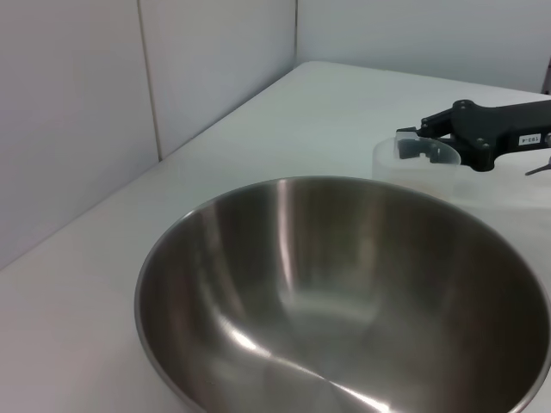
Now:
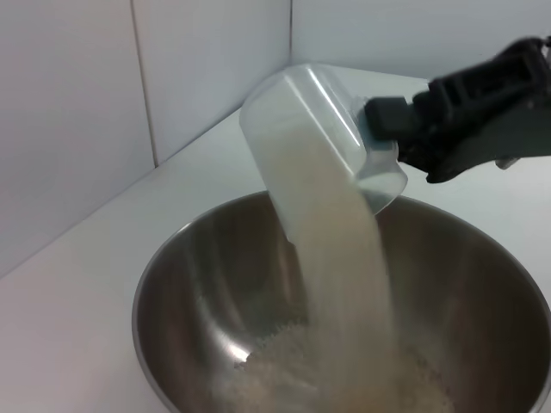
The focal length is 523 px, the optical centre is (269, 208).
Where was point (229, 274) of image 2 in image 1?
[231, 262]
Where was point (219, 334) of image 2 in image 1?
[221, 320]
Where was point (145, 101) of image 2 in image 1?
[150, 94]
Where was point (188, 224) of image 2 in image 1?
[192, 212]
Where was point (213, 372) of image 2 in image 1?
[216, 357]
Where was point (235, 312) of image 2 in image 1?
[237, 299]
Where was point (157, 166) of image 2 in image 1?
[161, 160]
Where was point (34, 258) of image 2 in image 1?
[41, 247]
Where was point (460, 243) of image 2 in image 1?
[458, 231]
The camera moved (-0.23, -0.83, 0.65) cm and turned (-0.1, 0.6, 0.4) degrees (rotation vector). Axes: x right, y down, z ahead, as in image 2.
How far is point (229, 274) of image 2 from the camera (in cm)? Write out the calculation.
Same point in image 1: (231, 262)
Lens distortion: small
Corrected for the turn = (231, 262) rotated by (0.1, -0.6, -0.4) degrees = (226, 261)
Parallax in y = 261 - 274 = -13 px
Pixels from centre = 261 - 208 = 53 px
Depth = (focal length * move down - pixels from centre * move ahead) / parallax = (523 * (-0.83) - 53 * 0.65) / (-13) = (-434.09 - 34.45) / (-13) = -468.54 / (-13) = 36.0 cm
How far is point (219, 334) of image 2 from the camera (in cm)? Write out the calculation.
Same point in image 1: (221, 320)
Lens distortion: small
Corrected for the turn = (221, 320) rotated by (0.1, -0.6, -0.4) degrees = (216, 320)
Parallax in y = 320 - 334 = -14 px
Pixels from centre = 320 - 208 = 112 px
Depth = (focal length * move down - pixels from centre * move ahead) / parallax = (523 * (-0.83) - 112 * 0.65) / (-14) = (-434.09 - 72.8) / (-14) = -506.89 / (-14) = 36.2 cm
